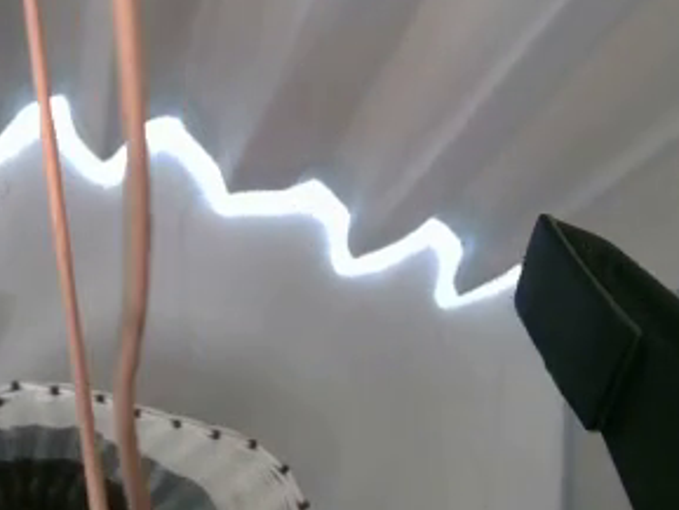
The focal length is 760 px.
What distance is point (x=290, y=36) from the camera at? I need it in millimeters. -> 904mm
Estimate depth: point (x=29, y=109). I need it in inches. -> 44in
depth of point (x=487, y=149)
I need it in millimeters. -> 1035mm
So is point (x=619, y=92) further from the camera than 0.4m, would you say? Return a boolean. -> True
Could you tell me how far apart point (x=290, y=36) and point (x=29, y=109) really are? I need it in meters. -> 0.46m
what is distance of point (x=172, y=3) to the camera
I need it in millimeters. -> 893mm
